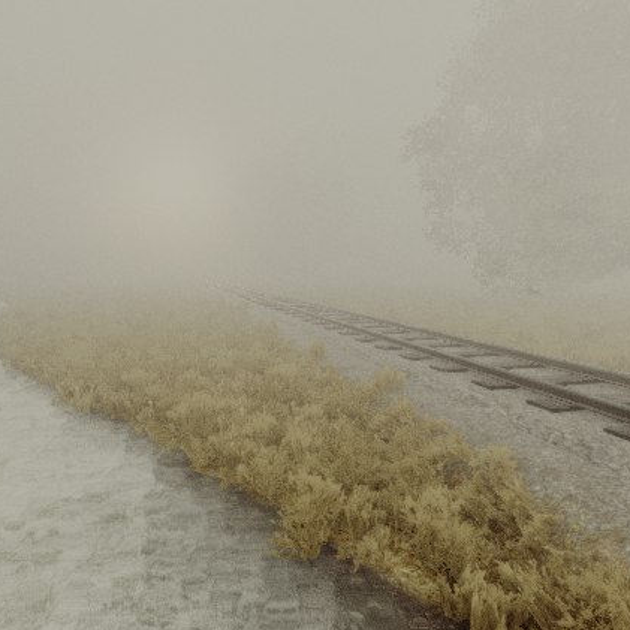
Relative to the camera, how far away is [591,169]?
87.8 feet

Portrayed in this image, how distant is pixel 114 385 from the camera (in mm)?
8944

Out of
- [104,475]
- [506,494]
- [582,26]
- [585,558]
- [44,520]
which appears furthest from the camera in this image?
[582,26]

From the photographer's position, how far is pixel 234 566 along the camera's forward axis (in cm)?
412

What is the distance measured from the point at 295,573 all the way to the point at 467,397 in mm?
4471

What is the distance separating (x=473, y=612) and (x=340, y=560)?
1277 mm

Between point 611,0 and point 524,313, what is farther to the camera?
point 611,0

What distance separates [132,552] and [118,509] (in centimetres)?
93

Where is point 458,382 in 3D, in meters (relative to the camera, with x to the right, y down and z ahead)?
(2.36, 1.18, 8.30)

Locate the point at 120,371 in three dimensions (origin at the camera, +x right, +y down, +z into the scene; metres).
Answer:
(-3.90, 1.15, 9.10)

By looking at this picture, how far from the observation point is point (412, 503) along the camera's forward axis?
4.23m

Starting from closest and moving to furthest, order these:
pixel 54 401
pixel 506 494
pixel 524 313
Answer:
pixel 506 494, pixel 54 401, pixel 524 313

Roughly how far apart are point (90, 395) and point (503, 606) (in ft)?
24.0

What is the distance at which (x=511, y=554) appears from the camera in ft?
13.5

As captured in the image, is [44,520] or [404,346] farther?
[404,346]

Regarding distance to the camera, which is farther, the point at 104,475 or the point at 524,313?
the point at 524,313

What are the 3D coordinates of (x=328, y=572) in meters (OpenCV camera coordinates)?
(0.12, 2.29, 4.05)

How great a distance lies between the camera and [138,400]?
8238 millimetres

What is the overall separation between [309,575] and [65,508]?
3076 millimetres

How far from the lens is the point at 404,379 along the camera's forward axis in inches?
334

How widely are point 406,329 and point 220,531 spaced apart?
10.4 meters

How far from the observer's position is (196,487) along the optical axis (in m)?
5.54

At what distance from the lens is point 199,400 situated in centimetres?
714
